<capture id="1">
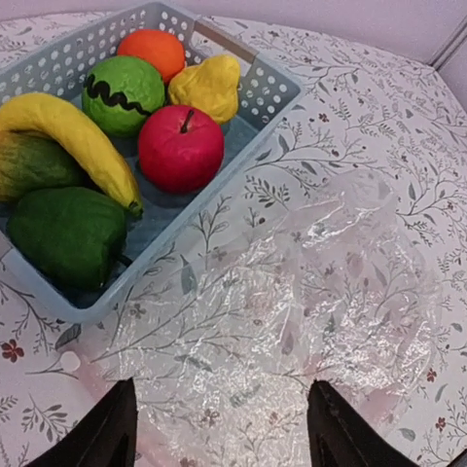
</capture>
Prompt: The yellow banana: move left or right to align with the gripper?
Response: right

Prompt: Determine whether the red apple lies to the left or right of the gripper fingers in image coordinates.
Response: left

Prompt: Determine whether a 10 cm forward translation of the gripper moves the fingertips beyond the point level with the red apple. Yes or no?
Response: no

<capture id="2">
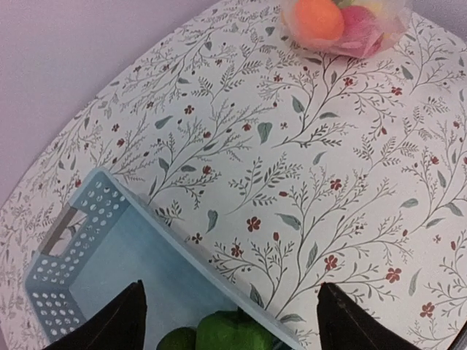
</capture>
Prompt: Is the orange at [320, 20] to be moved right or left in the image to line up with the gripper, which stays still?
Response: left

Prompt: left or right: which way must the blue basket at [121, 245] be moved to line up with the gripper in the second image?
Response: right

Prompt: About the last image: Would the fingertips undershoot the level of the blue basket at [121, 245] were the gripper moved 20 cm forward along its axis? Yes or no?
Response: no

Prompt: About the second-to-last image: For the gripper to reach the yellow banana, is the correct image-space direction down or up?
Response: up

